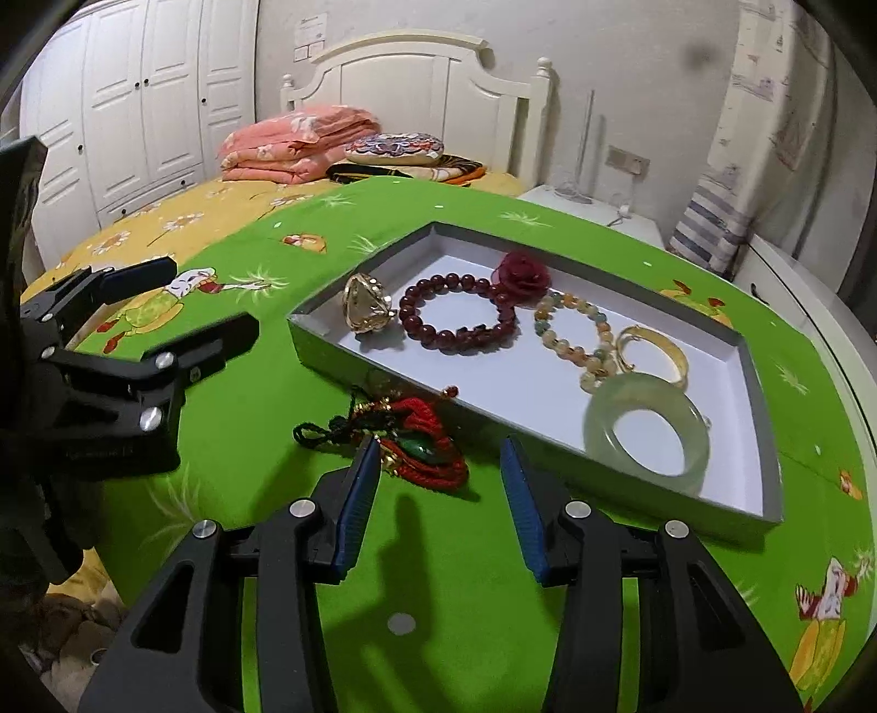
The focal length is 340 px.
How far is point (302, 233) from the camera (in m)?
0.333
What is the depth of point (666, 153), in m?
0.898
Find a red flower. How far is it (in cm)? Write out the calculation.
Position in the image: (523, 272)
Edge pixels: (502, 259), (542, 296)
Size in the image = √((542 - 502)² + (296 - 259)²) = 54 px
Physical size ≈ 4.1 cm
Depth = focal length · physical size / size in the image = 340 · 4.1 / 54 = 25.8 cm
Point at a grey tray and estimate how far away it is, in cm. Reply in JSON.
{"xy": [728, 420], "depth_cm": 17.1}
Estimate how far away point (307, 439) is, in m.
0.154
